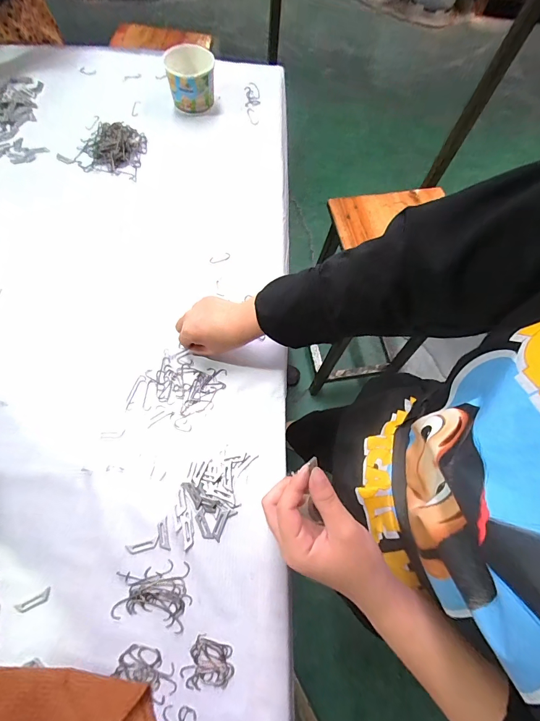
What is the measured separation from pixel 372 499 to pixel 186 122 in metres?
0.73

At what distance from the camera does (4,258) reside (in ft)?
1.72

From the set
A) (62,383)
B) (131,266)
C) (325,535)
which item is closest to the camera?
(325,535)

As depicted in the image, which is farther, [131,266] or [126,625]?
[131,266]

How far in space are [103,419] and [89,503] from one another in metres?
0.10

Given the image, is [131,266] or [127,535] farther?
[131,266]

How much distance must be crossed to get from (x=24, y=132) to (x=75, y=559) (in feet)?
2.38

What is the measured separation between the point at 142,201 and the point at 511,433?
64.1cm

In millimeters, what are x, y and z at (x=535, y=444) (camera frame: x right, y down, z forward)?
(135, 42, 175)

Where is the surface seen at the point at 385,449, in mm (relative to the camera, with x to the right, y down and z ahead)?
(121, 93, 362)

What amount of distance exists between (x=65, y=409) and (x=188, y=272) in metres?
0.30

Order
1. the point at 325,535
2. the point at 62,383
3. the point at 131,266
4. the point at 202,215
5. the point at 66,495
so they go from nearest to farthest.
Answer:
the point at 325,535, the point at 66,495, the point at 62,383, the point at 131,266, the point at 202,215

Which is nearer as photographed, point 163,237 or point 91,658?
point 91,658

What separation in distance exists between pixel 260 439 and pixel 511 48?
0.98 metres

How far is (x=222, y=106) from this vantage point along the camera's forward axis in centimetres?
68.8

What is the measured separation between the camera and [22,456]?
424 mm

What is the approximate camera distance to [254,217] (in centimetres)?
66.3

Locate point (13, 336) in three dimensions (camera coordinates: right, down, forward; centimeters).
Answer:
(-35.5, -3.4, 48.0)

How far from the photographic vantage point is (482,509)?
0.18m

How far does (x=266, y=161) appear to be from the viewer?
0.67m

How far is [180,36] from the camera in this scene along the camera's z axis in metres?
1.05

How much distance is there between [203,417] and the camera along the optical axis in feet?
1.48

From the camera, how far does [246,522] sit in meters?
0.41
